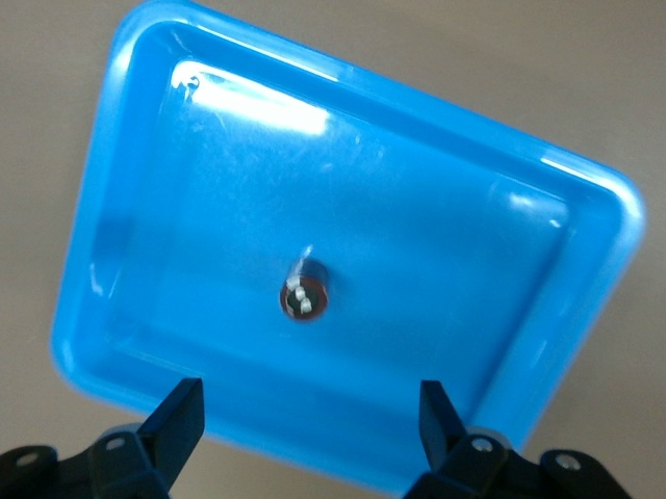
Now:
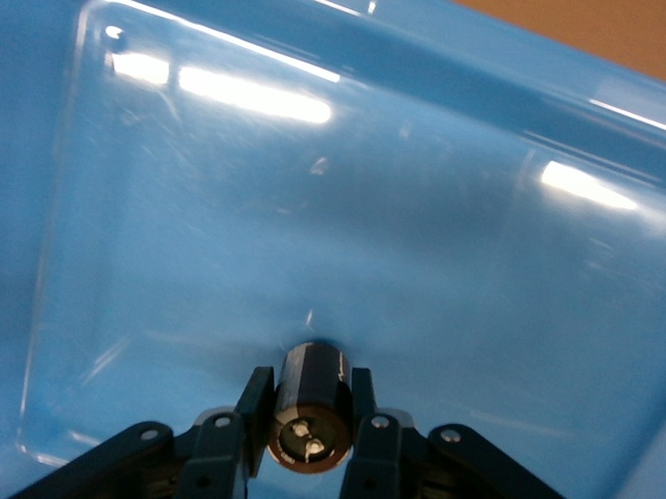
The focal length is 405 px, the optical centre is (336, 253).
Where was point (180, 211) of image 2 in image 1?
[222, 183]
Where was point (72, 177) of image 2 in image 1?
[158, 160]
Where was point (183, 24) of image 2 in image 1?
[233, 77]
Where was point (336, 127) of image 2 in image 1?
[317, 137]
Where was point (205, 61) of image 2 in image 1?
[243, 97]
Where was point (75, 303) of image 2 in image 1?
[152, 239]
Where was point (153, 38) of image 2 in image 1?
[214, 83]
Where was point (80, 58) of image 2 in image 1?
[171, 92]
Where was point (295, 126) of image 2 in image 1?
[293, 135]
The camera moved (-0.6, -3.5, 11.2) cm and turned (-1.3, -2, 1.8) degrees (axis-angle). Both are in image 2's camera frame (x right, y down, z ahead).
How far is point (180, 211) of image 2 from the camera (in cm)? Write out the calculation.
Same point in image 1: (222, 183)
Lens distortion: small
Without the rotation = (222, 183) rotated by (1.3, 2, -1.8) degrees = (234, 178)
Shift in x = 234 - 180 = 54 px
Pixels from centre = 234 - 336 = -102 px
Depth = (focal length * move right - pixels from centre * move ahead) / shift = (405 * (-0.6) - (-102) * 11.2) / 54 = (-243 - (-1142.4)) / 54 = 899.4 / 54 = 16.7 cm
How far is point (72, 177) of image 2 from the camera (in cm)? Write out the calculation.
Same point in image 1: (158, 160)
Lens distortion: small
Without the rotation = (158, 160) rotated by (1.3, 2, -1.8) degrees = (171, 157)
Shift in x = 171 - 72 = 99 px
Pixels from centre = 171 - 336 = -165 px
Depth = (focal length * move right - pixels from centre * move ahead) / shift = (405 * (-0.6) - (-165) * 11.2) / 99 = (-243 - (-1848)) / 99 = 1605 / 99 = 16.2 cm
